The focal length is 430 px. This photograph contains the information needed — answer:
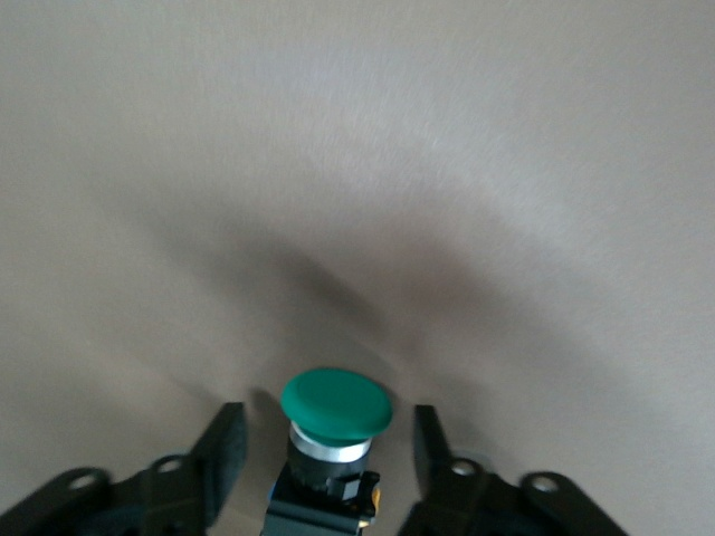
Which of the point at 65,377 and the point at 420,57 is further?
the point at 65,377

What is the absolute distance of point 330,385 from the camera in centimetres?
15.7

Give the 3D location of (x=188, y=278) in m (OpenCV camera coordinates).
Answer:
(-0.067, 0.003, 0.167)

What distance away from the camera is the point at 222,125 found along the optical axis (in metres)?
0.16

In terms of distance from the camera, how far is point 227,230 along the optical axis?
0.534 feet

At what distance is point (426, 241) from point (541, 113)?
0.191 ft

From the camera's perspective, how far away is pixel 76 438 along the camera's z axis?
0.18 metres

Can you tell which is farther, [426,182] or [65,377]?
[65,377]

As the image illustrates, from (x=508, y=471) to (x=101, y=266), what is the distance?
17.8 cm

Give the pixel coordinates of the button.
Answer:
(335,419)

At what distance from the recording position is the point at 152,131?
0.526 ft

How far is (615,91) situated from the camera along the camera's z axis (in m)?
0.14

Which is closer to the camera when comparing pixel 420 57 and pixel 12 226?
pixel 420 57

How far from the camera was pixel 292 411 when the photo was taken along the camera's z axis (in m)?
0.14

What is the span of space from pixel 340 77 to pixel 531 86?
0.214 ft

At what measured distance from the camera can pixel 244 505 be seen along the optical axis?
0.587 feet

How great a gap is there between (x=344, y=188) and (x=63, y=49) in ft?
0.38

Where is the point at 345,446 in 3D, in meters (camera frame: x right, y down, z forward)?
(-0.005, 0.058, 0.142)
